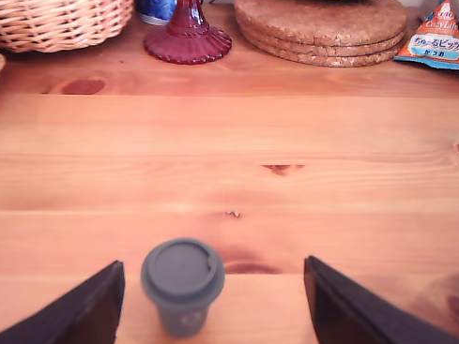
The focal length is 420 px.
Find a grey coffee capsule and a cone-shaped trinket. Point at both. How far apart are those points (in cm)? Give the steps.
Grey coffee capsule: at (182, 285), depth ~ 17.4 cm
Cone-shaped trinket: at (438, 37), depth ~ 40.0 cm
Gap in the image plane ~ 29.1 cm
Depth gap = 40.0 - 17.4 = 22.6 cm
Straight-line distance = sqrt(gap in the image plane**2 + depth gap**2) = sqrt(29.1**2 + 22.6**2) = 36.8 cm
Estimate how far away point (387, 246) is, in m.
0.24
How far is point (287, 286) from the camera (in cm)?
22.3
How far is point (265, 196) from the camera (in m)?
0.27
